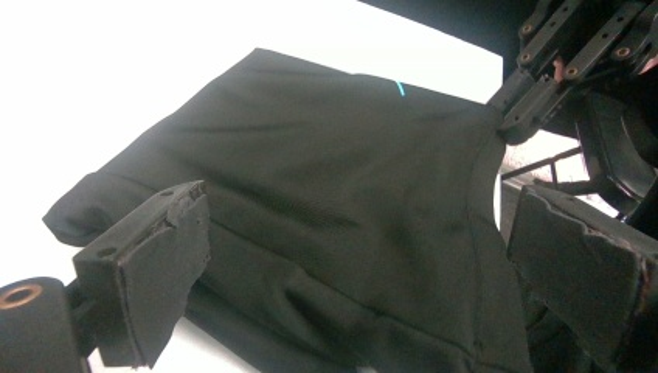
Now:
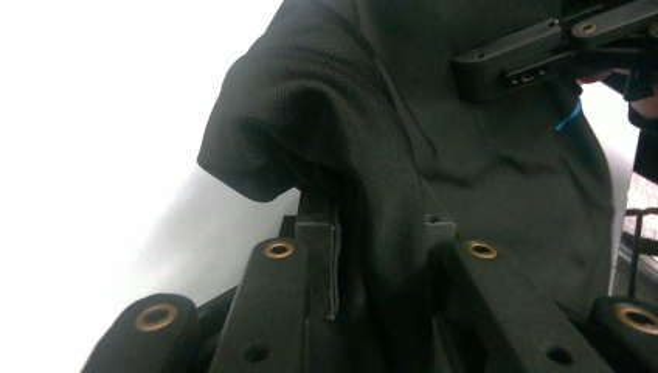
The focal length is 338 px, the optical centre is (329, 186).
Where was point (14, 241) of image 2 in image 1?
out of view
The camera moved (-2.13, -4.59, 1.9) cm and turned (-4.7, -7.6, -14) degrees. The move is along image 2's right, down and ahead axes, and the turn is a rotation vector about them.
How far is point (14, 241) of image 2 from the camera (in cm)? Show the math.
Match in image 1: out of view, so can't triangulate
Estimated depth ~ 14.3 cm
